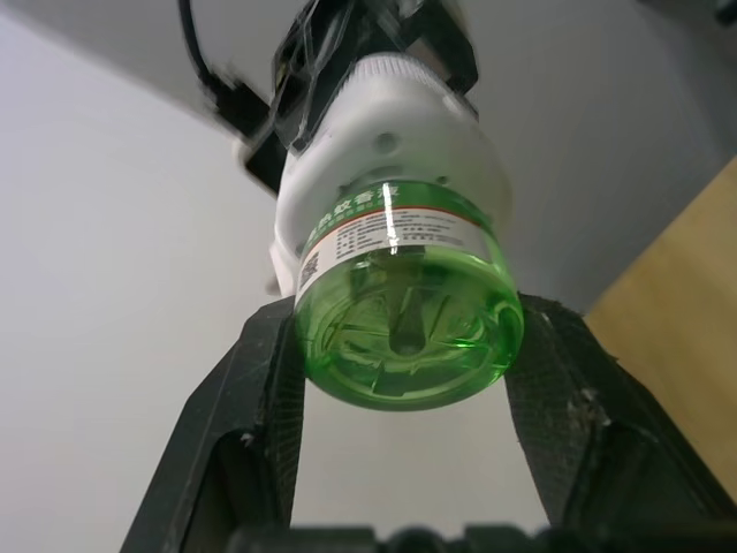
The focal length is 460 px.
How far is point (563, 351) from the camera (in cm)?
7.0
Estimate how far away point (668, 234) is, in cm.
45.6
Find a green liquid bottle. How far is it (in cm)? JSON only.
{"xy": [405, 273], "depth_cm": 7.5}
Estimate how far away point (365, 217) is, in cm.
8.3
